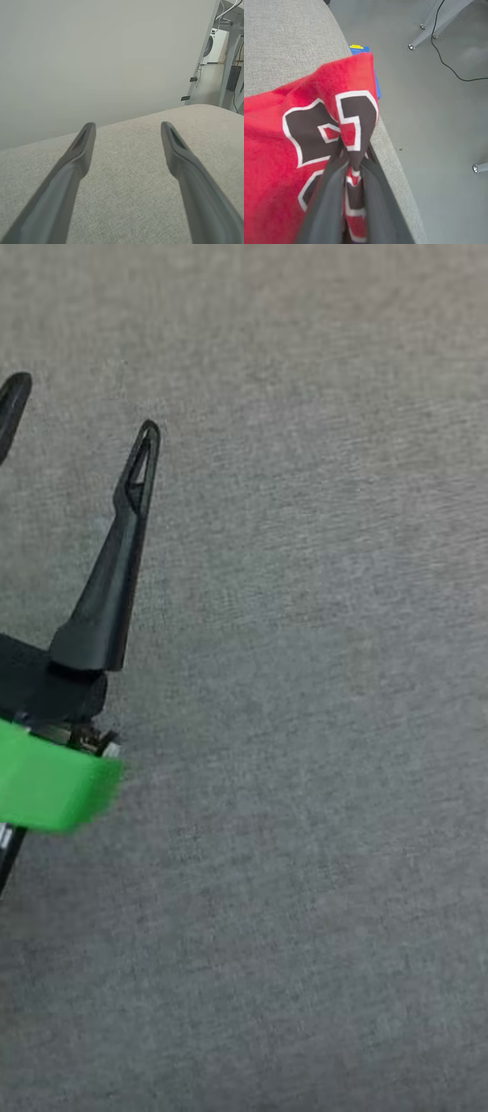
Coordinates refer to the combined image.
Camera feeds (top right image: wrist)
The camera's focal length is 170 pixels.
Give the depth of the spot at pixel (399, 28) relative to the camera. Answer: ~43.0 inches.
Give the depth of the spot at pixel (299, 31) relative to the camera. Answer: ~8.5 inches.
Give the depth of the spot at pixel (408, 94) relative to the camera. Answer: ~35.8 inches.
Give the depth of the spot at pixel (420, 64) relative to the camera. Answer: ~41.5 inches.
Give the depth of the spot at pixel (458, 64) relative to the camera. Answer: ~46.5 inches.
